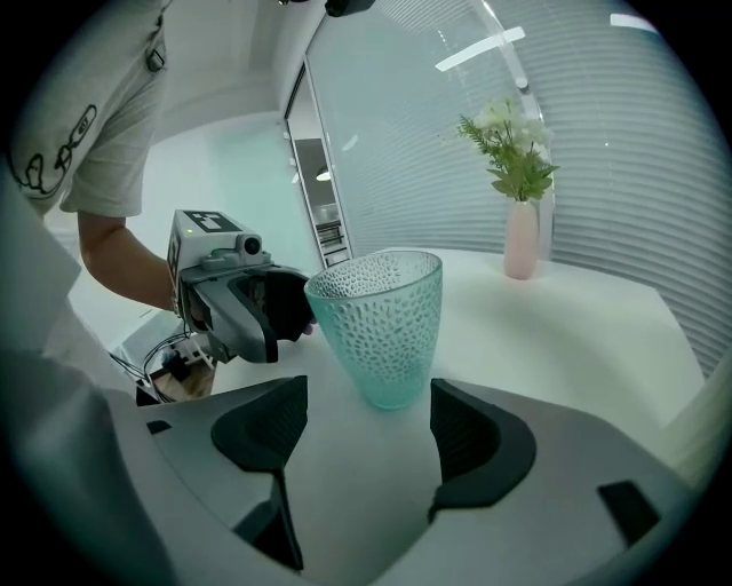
Compare pixel (343, 395) with pixel (504, 272): which one is closer to the camera?
A. pixel (504, 272) B. pixel (343, 395)
Answer:
B. pixel (343, 395)
Estimate the camera's range to pixel (404, 135).
A. 20.7 inches B. 31.8 inches
Answer:
A. 20.7 inches
Given pixel (443, 159) and pixel (249, 340), return the one closer to the camera.
A. pixel (443, 159) B. pixel (249, 340)
Answer:
B. pixel (249, 340)
Tell me the distance from the viewpoint to pixel (389, 295).
A. 3.4 inches B. 2.0 inches
Answer:
A. 3.4 inches
Distance of pixel (428, 251) from camera < 40 inches?
A. No B. Yes
Answer:
B. Yes
I want to know how far pixel (443, 159) is from pixel (504, 272).
A. 54.0 inches B. 17.6 inches C. 30.8 inches D. 94.6 inches
Answer:
B. 17.6 inches
